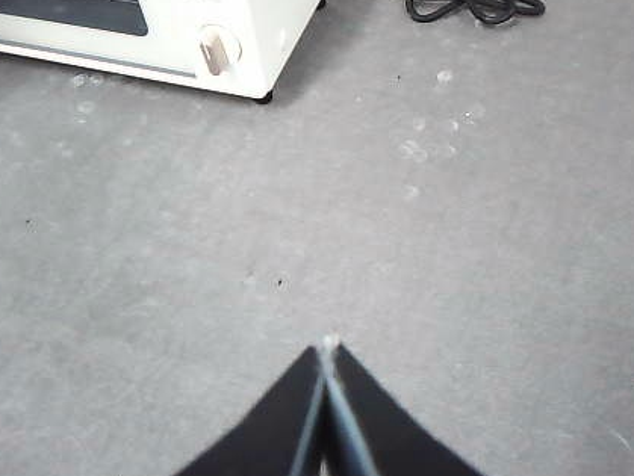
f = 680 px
Prompt: closest to cam between the surface at [401, 238] and the surface at [250, 133]?
Response: the surface at [401, 238]

Prompt: I'd like to know which is nearer the camera: the surface at [17, 463] or the surface at [618, 191].
Response: the surface at [17, 463]

Prompt: how far is the surface at [495, 402] from the surface at [250, 133] in real life
(Unit: cm)
Response: 30.3 cm

Prompt: For this image, determine the depth of the surface at [147, 404]. (Unit: cm)
Response: 44.8 cm

Prompt: From where this photo was taken, how far away is the surface at [301, 298] (cm)?
Response: 48.7 cm

Prompt: Along the viewing direction, how far away is the surface at [495, 402] (cm)?
Response: 42.9 cm

